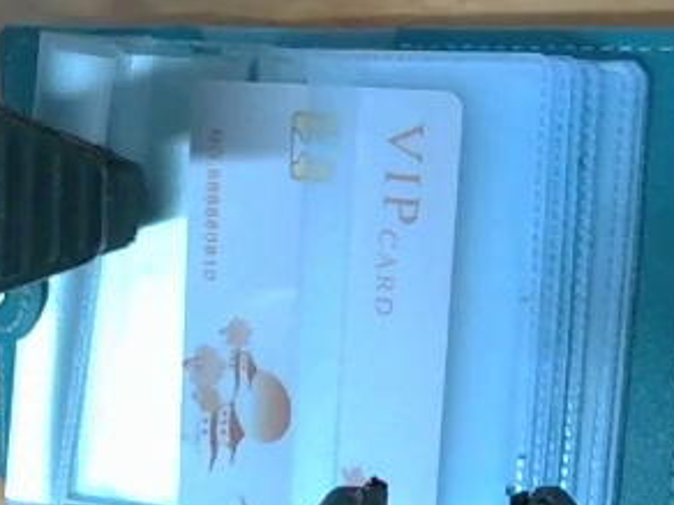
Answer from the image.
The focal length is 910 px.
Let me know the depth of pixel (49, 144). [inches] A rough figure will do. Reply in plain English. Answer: Relative to the camera, pixel (49, 144) sits at a depth of 5 inches.
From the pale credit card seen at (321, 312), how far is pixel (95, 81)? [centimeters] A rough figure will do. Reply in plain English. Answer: The Euclidean distance from the pale credit card seen at (321, 312) to pixel (95, 81) measures 6 centimeters.
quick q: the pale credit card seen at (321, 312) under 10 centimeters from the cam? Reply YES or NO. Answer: NO
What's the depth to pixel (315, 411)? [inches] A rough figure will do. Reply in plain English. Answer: Pixel (315, 411) is at a depth of 6 inches.
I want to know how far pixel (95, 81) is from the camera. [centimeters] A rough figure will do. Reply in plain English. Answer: The distance between the lens and pixel (95, 81) is 17 centimeters.
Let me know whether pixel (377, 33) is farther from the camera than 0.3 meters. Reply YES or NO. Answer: NO
